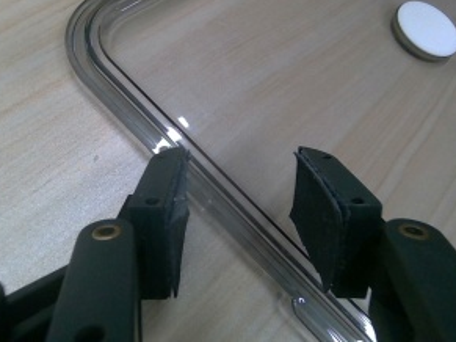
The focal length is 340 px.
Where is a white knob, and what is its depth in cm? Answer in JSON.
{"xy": [427, 30], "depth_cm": 17.3}
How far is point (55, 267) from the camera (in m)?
0.098
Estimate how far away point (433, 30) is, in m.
0.174
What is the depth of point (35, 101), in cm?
11.5
